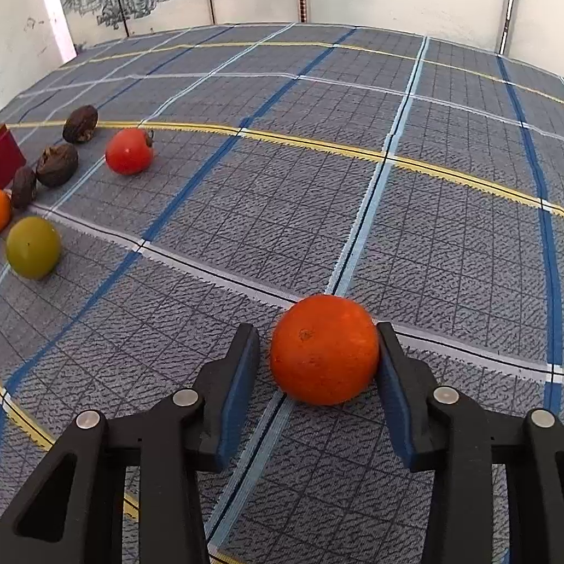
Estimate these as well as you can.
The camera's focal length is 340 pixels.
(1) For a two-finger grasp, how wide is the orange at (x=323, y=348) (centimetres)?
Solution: 4 centimetres
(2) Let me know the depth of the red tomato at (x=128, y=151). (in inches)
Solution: 7 inches
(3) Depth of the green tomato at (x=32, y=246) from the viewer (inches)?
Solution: 5 inches
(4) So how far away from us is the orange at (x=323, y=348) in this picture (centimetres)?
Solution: 10 centimetres
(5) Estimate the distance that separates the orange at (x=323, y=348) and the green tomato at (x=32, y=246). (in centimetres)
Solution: 16 centimetres
